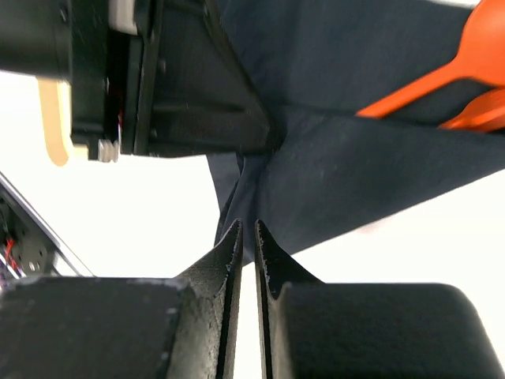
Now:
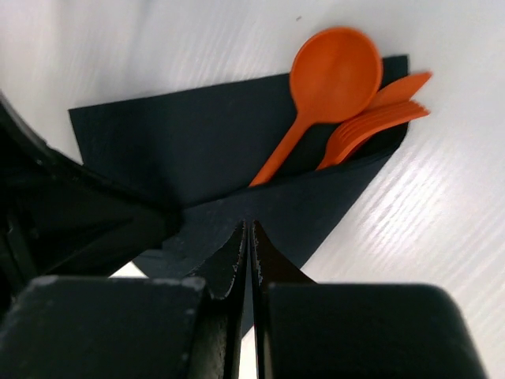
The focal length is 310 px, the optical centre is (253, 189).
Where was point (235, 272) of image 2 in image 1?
on the gripper
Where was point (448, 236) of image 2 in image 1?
[491, 207]
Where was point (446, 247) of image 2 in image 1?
[489, 221]
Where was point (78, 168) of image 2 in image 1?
moved
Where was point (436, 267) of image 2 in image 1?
[478, 246]
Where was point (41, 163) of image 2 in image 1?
moved
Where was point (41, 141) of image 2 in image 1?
moved
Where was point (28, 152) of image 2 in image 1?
moved
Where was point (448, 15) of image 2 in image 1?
out of view
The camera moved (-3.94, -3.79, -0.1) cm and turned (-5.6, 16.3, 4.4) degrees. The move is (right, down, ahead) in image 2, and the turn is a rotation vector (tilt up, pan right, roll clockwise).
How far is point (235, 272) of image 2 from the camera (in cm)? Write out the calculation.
Same point in image 1: it moves with the camera, so can't triangulate
Depth by eye ≈ 8.5 cm
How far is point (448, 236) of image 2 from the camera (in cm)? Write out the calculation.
Same point in image 1: (491, 207)
Lens distortion: small
With the camera's turn undone = (491, 207) rotated by (5.6, -16.3, -4.4) degrees = (373, 164)
Parallax in x = 373 − 448 = -75 px
Pixels from centre = 373 − 253 = 120 px
Depth = (focal length × move right − pixels from centre × move ahead) / parallax = (310 × (-3.94) − 120 × (-0.1)) / (-75) = (-1221.4 − (-12)) / (-75) = -1209.4 / (-75) = 16.1 cm
